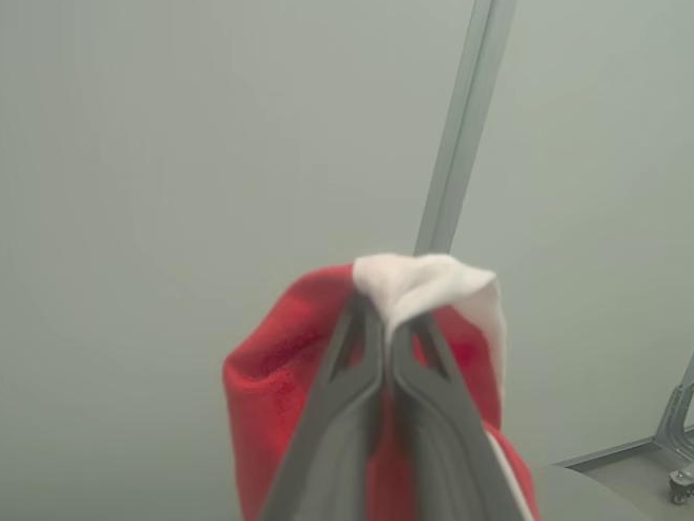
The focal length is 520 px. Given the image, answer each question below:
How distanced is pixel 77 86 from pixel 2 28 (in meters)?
0.07

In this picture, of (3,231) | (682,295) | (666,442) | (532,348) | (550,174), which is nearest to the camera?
(3,231)

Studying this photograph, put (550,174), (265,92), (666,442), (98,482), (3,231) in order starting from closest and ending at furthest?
1. (3,231)
2. (265,92)
3. (98,482)
4. (550,174)
5. (666,442)

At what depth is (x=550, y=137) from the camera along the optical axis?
2.544 feet

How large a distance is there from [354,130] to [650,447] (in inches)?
47.07

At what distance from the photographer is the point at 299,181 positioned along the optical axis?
24.33 inches

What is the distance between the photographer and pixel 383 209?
68.6cm

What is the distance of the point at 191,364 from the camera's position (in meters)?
0.63

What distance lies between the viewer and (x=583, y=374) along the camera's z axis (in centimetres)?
103.1

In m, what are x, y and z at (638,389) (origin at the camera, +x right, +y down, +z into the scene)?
(0.687, 0.305, 1.164)

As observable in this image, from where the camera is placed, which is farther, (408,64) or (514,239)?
(514,239)

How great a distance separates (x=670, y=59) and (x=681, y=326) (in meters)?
0.65

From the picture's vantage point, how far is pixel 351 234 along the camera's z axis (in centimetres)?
67.4

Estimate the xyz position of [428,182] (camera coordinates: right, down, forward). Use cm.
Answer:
(11.2, -10.7, 70.6)

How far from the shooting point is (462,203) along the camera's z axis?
0.74m

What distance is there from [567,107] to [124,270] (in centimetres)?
65.4

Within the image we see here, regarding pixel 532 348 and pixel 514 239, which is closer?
pixel 514 239

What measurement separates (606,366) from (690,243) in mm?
327

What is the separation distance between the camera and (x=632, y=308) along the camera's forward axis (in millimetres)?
1037

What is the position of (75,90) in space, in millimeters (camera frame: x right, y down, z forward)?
(-243, -153, 487)

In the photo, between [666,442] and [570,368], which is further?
[666,442]

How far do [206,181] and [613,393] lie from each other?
1.00 meters

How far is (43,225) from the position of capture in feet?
1.68
